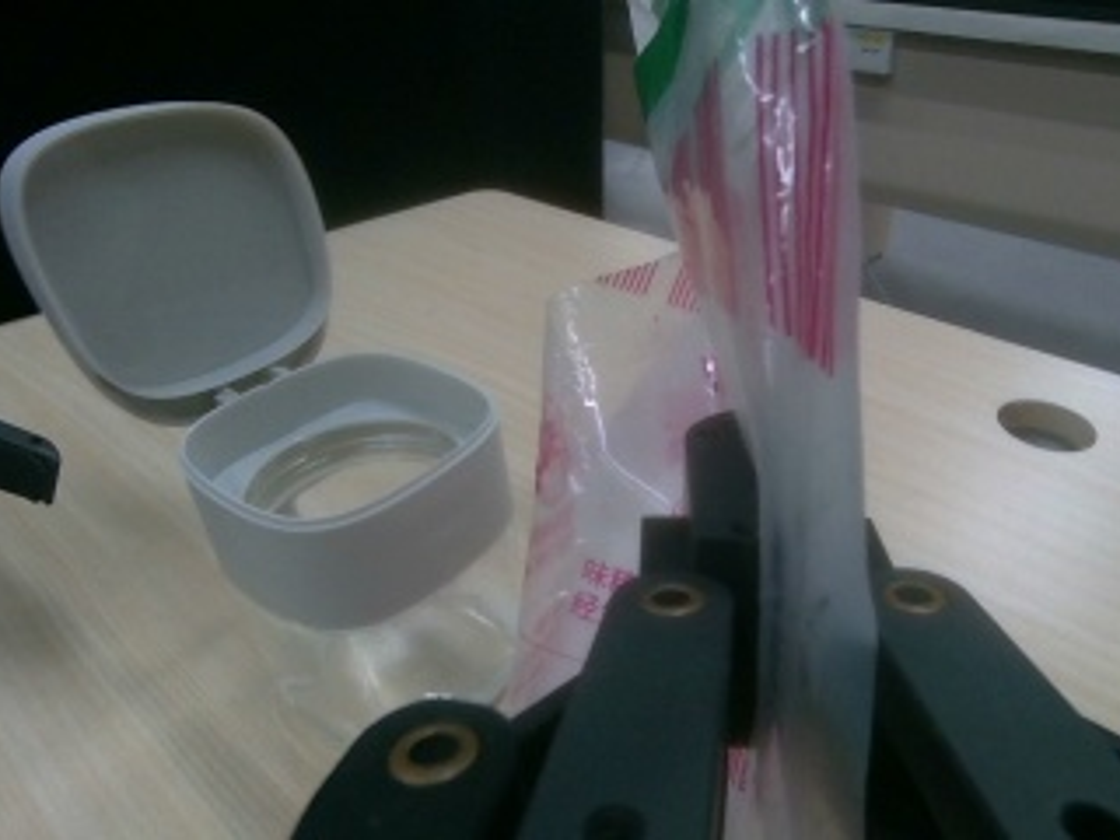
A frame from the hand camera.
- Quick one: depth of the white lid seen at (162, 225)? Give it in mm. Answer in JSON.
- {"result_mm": 199}
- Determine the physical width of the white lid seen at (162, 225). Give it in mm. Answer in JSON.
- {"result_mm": 76}
